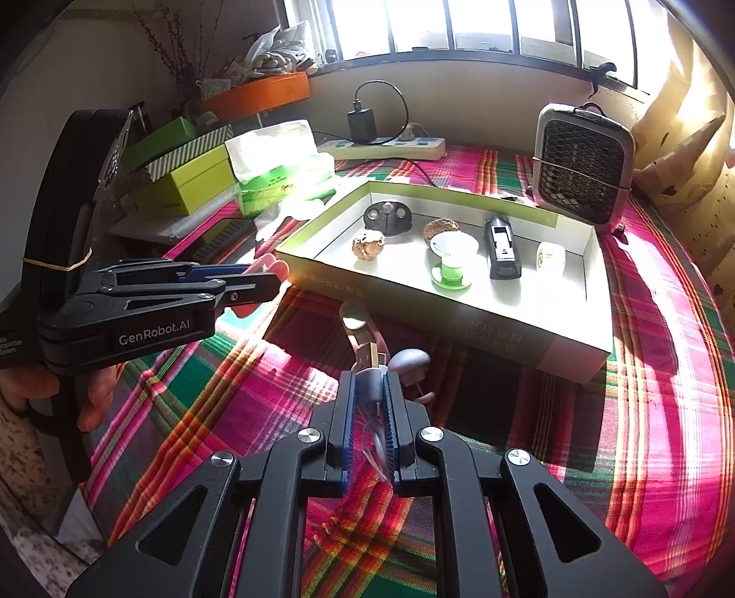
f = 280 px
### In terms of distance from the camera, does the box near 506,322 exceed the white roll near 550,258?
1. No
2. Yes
1.

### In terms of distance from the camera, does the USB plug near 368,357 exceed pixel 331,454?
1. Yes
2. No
1.

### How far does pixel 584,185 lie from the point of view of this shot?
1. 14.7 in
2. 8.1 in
2.

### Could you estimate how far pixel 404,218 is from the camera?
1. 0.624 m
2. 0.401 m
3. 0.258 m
3.

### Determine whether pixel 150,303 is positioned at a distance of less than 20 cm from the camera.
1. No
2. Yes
2.

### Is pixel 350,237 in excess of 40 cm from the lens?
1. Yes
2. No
2.

